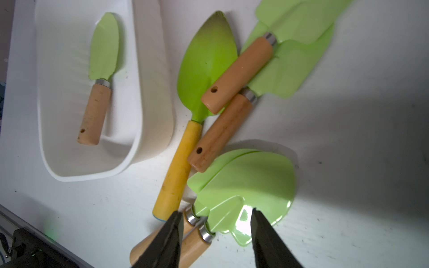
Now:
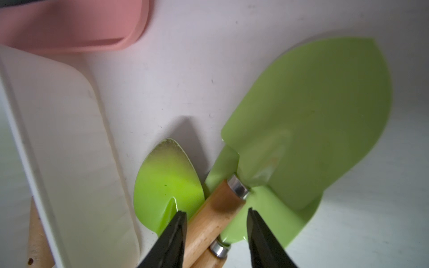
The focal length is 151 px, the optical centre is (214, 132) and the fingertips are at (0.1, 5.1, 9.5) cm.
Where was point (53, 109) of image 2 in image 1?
out of view
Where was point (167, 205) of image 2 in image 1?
[204, 83]
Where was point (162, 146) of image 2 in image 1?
[211, 20]
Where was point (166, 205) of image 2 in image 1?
[203, 83]
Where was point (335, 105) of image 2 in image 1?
out of view
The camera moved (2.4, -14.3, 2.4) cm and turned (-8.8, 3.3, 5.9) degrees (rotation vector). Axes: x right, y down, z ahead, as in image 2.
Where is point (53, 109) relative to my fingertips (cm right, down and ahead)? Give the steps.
Match in image 1: out of view, so can't triangulate
Estimated depth ≈ 12.1 cm
Right of the camera ≈ -13.0 cm
Down from the camera ≈ -1.7 cm
Offset = (right, down, depth) - fingertips = (-13.0, -1.7, 12.1) - (0.1, 5.1, 9.5) = (-13.1, -6.8, 2.6) cm
Between the fingers? no
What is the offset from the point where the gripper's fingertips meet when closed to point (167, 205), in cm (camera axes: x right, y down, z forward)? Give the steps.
Match in image 1: (204, 83)
Lens distortion: small
Without the rotation = (204, 83) rotated by (8.8, -3.3, -5.9) degrees = (188, 57)
Disparity in y = 57 - 205 = -148 px
Pixels from centre = 57 - 132 = -75 px
Depth = (focal length · move down - pixels from centre · move ahead) / disparity = (151 · (-14.3) - (-75) · 2.4) / (-148) = (-2159.3 - (-180)) / (-148) = -1979.3 / (-148) = 13.4 cm
Right of the camera ≈ -4.2 cm
Down from the camera ≈ 6.1 cm
Offset = (right, down, depth) - fingertips = (-4.2, 6.1, 13.4) - (0.1, 5.1, 9.5) = (-4.3, 1.0, 3.9) cm
Between the fingers? no
